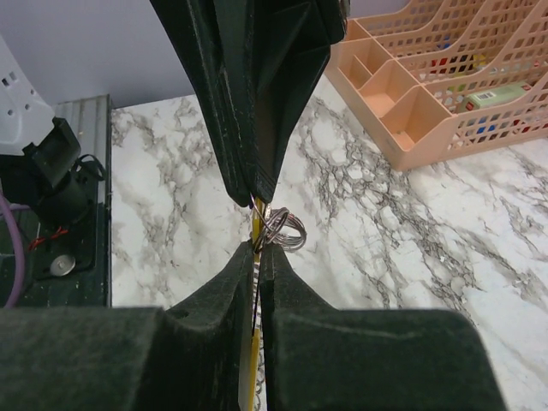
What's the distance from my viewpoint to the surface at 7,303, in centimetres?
35.7 cm
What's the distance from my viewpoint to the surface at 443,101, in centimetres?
53.9 cm
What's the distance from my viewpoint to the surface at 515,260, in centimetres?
41.3 cm
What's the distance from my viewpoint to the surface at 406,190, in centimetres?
48.7 cm
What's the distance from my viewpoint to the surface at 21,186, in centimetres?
37.1 cm
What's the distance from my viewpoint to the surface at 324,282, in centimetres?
39.9 cm
